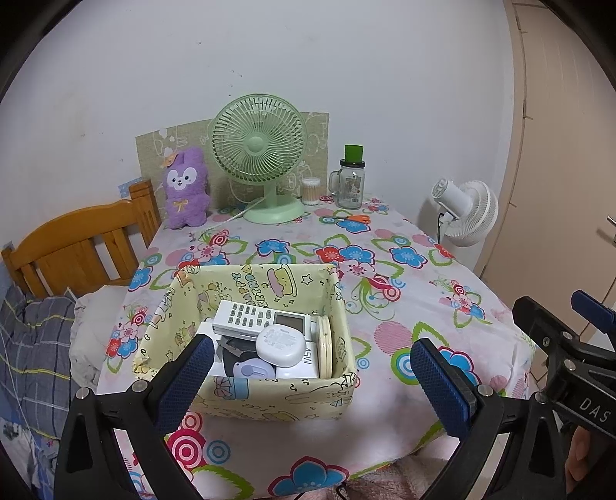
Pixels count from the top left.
what is distance between the spot at (392, 321) and the small purple gadget seen at (254, 371)
Answer in meters. Format: JSON
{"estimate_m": 0.210}

Please tell me the depth of the purple plush toy as seen from the camera. Answer in meters. Format: JSON
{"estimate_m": 0.538}

What's the z-distance of the round white case from the camera? Answer in meters. Format: JSON
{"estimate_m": 0.232}

